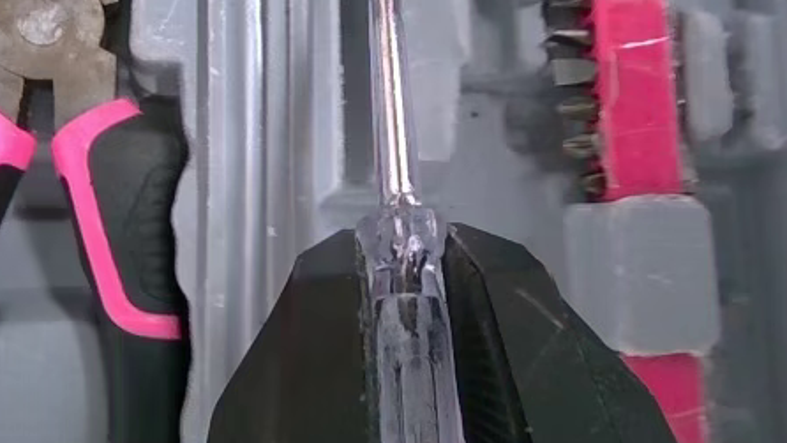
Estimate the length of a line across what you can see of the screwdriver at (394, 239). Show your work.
True size ~ 1.2 cm
Opposite edges: (359, 243), (443, 235)
Size in pixels = sqrt((443 - 359)**2 + (243 - 235)**2) = 84 px
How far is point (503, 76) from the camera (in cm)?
14.0
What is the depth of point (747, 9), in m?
0.152
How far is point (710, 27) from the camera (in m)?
0.144
